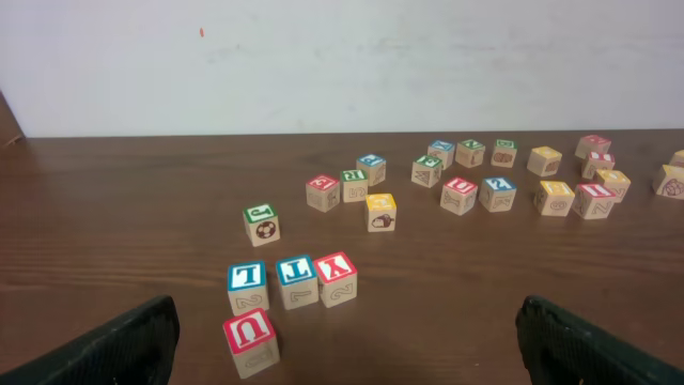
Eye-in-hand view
Q1. Which is at a greater distance from the camera, the spot at 341,338 or the spot at 378,240? Use a full sentence.
A1. Seen from the camera, of the spot at 341,338 and the spot at 378,240 the further one is the spot at 378,240.

Q2. Please tell me the depth of the spot at 561,19 as seen from the camera. A rough figure will do. Use a full sentence.
A2. The z-distance from the camera to the spot at 561,19 is 53cm.

Q3. Given the spot at 630,66 and the spot at 145,243, return the one closer to the camera. Use a full sentence.
A3. Between the spot at 630,66 and the spot at 145,243, the one that comes first in depth is the spot at 145,243.

